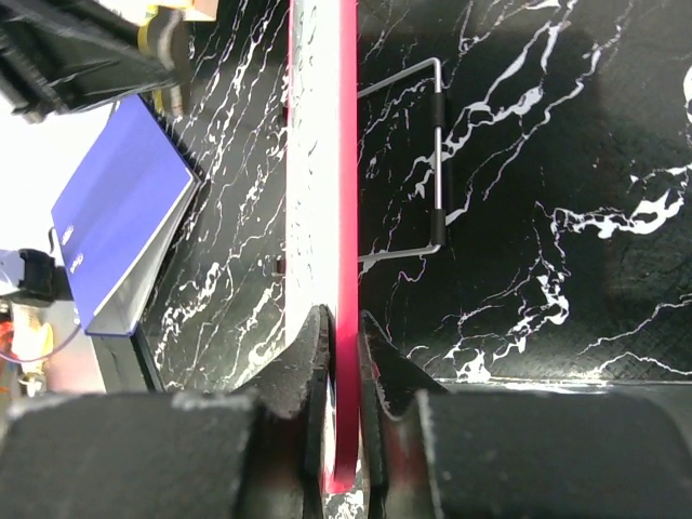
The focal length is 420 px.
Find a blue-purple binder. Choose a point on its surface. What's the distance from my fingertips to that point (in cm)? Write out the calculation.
Where the fingertips would meet: pixel (345, 319), depth ≈ 14.9 cm
Blue-purple binder: pixel (123, 202), depth ≈ 63.1 cm
Forward = object depth − fingertip depth = 63.1 − 14.9 = 48.2 cm
Right of the fingertips ≈ -33.9 cm
Down from the fingertips ≈ -11.2 cm
Distance = √(forward² + right² + down²) = √(48.2² + (-33.9)² + (-11.2)²) = 60.0 cm
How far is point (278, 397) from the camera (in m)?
0.076
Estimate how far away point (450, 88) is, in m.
0.320
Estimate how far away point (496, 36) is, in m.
0.298
